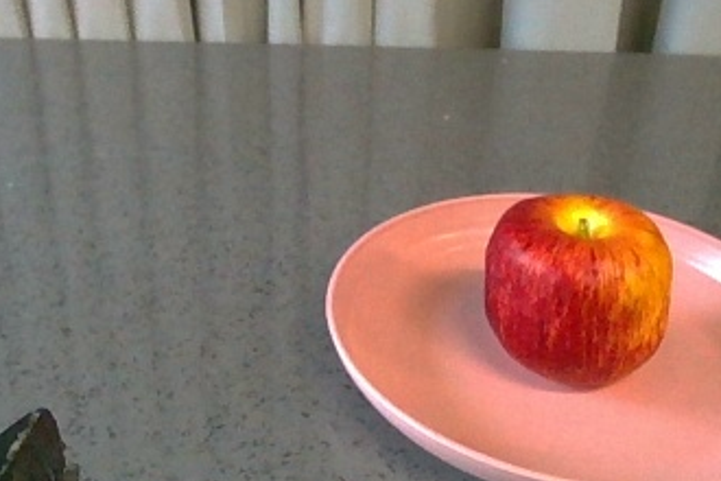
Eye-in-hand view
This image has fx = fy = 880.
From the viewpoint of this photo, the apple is 12.0 in away.
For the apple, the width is 2.6 in.
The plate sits 12.5 in from the camera.
